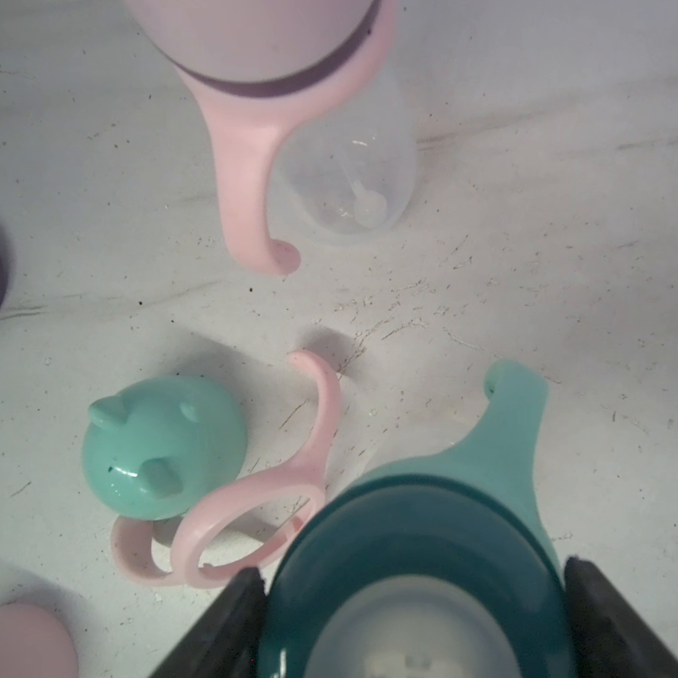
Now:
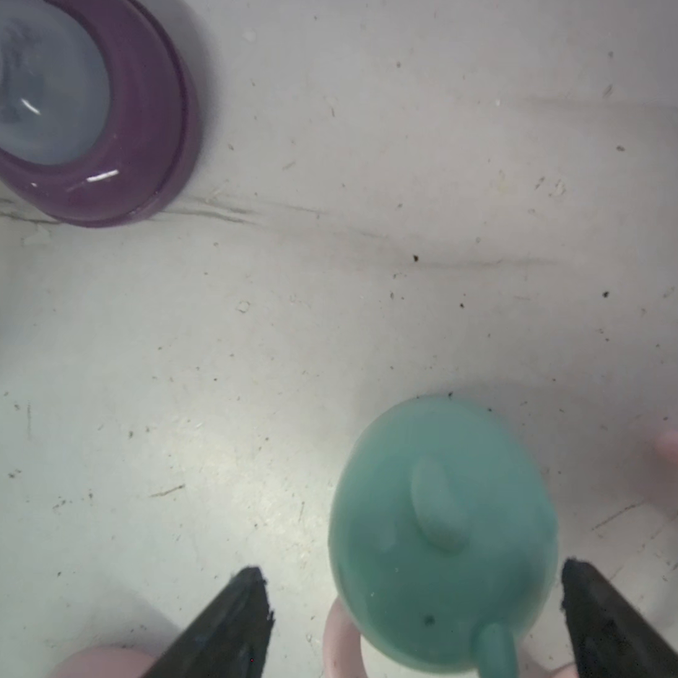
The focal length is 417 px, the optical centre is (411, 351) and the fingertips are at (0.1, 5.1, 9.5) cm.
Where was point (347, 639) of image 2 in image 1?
[125, 531]
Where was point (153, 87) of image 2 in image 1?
out of view
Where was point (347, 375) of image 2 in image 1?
[115, 382]
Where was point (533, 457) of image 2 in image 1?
[234, 395]
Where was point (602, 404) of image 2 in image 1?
[265, 352]
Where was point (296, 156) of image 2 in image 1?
[62, 268]
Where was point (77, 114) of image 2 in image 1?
out of view
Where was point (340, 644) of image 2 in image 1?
[120, 535]
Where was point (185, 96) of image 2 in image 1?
out of view
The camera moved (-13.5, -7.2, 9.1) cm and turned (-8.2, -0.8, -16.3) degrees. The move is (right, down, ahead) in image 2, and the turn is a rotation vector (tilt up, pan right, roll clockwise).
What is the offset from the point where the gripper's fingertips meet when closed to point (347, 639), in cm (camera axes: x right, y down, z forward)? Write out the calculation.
Same point in image 1: (125, 531)
Lens distortion: small
With the camera's turn undone = (125, 531) rotated by (8.2, 0.8, 16.3) degrees = (114, 382)
Shift in y = 382 − 639 = -257 px
Pixels from centre = 382 − 351 = 31 px
Depth = (focal length × move down − pixels from centre × move ahead) ÷ shift = (417 × (-7.2) − 31 × 9.1) ÷ (-257) = (-3002.4 − 282.1) ÷ (-257) = -3284.5 ÷ (-257) = 12.8 cm
Right of the camera ≈ -2.0 cm
Down from the camera ≈ 8.3 cm
Offset = (right, down, depth) − fingertips = (-2.0, 8.3, 12.8) − (0.1, 5.1, 9.5) = (-2.1, 3.2, 3.3) cm
Would closing now pinch that exact spot? no
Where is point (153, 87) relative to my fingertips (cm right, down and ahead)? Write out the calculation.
Same point in image 1: out of view, so can't triangulate
Depth by eye ≈ 12.3 cm
Right of the camera ≈ -7.6 cm
Down from the camera ≈ -7.3 cm
Offset = (right, down, depth) − fingertips = (-7.6, -7.3, 12.3) − (0.1, 5.1, 9.5) = (-7.7, -12.4, 2.8) cm
Would closing now pinch that exact spot? no
